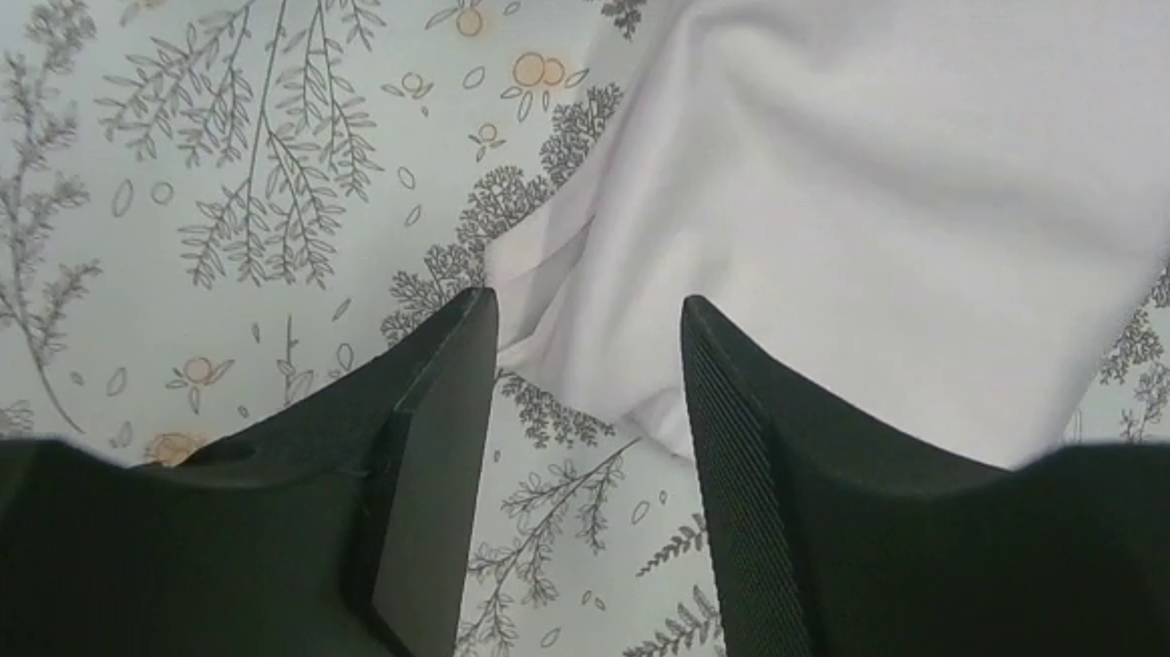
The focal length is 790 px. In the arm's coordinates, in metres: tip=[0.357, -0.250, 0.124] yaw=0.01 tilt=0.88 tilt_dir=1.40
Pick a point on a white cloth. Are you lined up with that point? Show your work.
White cloth: pixel (919, 127)
Spot straight below the gripper: (522, 267)
Gap right in the picture ≈ 0.120 m
Gap up in the picture ≈ 0.043 m
Picture right, in the arm's axes = (cos(yaw), sin(yaw)) = (cos(0.01), sin(0.01)) = (1.000, 0.010)
Picture up, in the arm's axes = (-sin(yaw), cos(yaw)) = (-0.010, 1.000)
Move = gap right × picture right + gap up × picture up = 0.120 × (1.000, 0.010) + 0.043 × (-0.010, 1.000) = (0.120, 0.044) m
New position = tip + move = (0.357, -0.250) + (0.120, 0.044) = (0.477, -0.206) m
Length of the move = √(0.120² + 0.044²) = 0.128 m
Lined up (within 0.02 m)? 0.128 ≥ 0.02, so no
